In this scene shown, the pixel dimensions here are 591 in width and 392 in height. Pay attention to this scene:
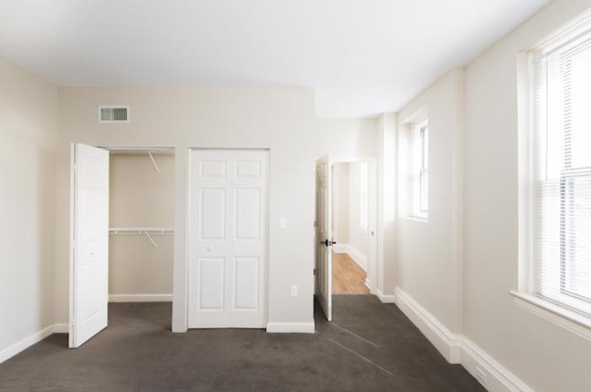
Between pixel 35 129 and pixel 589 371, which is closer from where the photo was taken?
pixel 589 371

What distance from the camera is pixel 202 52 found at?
274 cm

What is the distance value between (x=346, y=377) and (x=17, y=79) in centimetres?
426

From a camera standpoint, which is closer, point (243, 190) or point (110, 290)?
point (243, 190)

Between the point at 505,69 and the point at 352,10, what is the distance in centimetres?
130

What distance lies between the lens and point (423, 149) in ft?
13.3

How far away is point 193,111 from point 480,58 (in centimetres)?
296

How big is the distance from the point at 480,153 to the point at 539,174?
1.88 ft

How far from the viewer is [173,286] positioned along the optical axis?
3.54m

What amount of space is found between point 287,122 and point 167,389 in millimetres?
2818

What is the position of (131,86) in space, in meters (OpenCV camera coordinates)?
(-1.90, -1.27, 3.57)

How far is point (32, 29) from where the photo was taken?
238 cm

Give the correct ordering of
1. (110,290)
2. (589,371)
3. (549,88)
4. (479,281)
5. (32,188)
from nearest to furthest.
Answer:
(589,371) < (549,88) < (479,281) < (32,188) < (110,290)

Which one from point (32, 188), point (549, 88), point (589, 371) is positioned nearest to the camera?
point (589, 371)

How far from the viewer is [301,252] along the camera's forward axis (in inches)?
141

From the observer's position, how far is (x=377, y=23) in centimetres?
226

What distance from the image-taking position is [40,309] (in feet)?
10.9

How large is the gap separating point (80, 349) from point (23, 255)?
1.11 meters

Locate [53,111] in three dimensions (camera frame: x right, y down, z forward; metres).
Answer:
(-2.78, -0.98, 3.54)

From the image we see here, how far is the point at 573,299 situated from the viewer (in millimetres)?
1927

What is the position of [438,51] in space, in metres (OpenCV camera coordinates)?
(1.25, -1.26, 2.68)

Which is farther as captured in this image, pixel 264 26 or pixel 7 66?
pixel 7 66

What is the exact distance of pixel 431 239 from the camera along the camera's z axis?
3.43m
